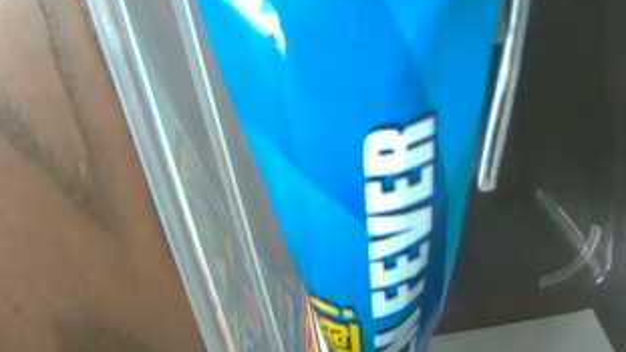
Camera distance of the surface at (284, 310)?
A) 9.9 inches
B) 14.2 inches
A)
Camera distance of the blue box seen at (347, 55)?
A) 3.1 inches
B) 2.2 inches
B)
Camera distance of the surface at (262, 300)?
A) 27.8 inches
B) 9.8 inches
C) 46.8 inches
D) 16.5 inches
B)
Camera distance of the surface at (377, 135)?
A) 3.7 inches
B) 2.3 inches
B)
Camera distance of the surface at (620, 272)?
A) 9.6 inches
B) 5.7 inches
A)
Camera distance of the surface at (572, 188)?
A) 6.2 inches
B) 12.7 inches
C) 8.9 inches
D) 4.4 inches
C)
